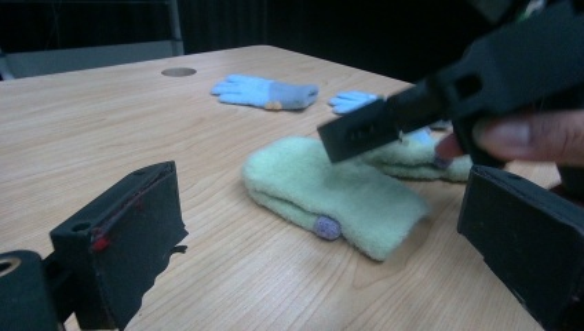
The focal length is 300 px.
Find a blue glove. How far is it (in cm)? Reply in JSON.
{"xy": [258, 93], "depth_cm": 35.9}
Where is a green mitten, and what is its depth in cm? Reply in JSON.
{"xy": [342, 196], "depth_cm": 18.3}
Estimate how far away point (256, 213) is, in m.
0.195
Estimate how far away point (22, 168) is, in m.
0.219
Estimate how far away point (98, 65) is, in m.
1.467
